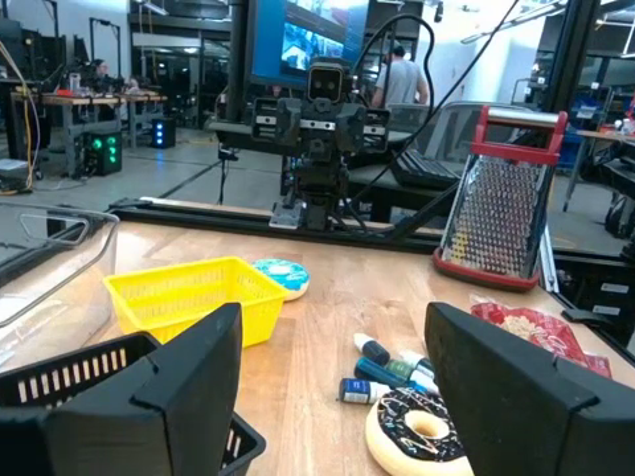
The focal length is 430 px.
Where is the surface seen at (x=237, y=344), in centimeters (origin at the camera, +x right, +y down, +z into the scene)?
(-1.8, 2.4, 9.5)

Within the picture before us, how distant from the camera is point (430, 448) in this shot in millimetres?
295

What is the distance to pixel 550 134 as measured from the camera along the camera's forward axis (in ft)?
2.011

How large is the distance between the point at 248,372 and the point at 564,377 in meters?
0.349

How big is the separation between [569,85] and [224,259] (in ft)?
1.948

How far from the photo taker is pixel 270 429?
1.062ft

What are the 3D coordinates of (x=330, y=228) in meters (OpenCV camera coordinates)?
(0.022, -0.018, 0.777)

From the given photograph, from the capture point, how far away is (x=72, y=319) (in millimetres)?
409

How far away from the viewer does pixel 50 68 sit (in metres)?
3.731

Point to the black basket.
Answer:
(130, 351)

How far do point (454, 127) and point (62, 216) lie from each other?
1403mm

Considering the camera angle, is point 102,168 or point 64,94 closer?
point 64,94

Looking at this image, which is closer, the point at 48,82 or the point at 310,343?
the point at 310,343

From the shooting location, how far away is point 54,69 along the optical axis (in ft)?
12.294

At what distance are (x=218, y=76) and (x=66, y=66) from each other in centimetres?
146.1

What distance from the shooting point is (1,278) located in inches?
18.51

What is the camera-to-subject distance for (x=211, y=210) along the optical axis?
0.813 meters

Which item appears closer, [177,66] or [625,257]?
[625,257]
